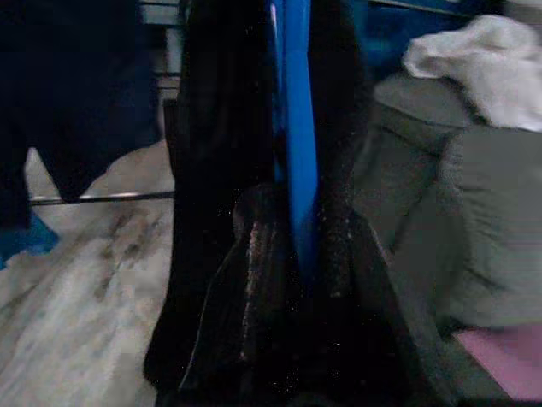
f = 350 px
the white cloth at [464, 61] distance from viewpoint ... 46.9 centimeters.
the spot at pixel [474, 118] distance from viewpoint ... 43.9 centimeters.
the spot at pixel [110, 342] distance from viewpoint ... 74.0 centimeters.
